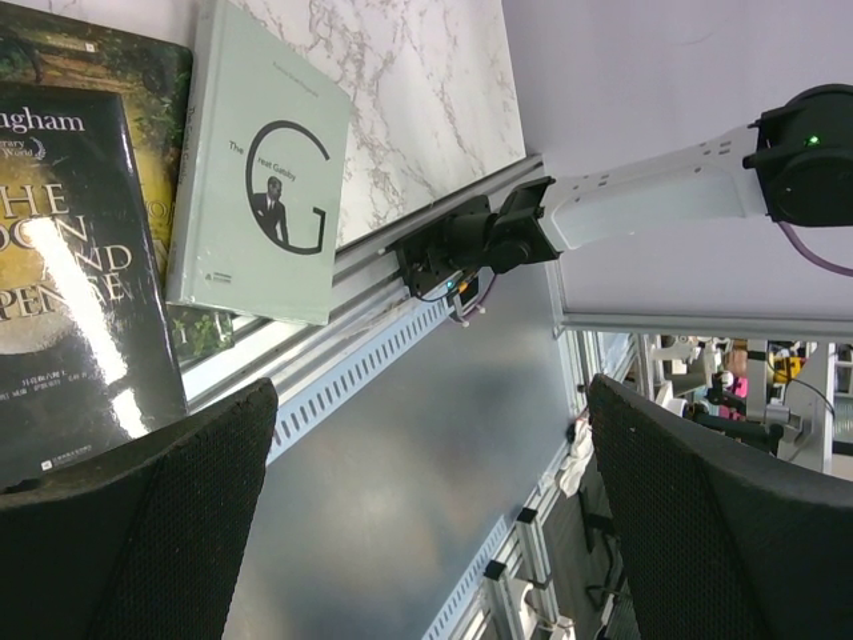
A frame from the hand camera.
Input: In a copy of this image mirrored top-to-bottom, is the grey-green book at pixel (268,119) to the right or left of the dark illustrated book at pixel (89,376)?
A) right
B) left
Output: A) right
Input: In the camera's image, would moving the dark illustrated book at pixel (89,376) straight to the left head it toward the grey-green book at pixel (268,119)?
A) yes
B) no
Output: B) no
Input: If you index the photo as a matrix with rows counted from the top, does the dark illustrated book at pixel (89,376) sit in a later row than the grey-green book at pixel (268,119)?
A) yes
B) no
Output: A) yes
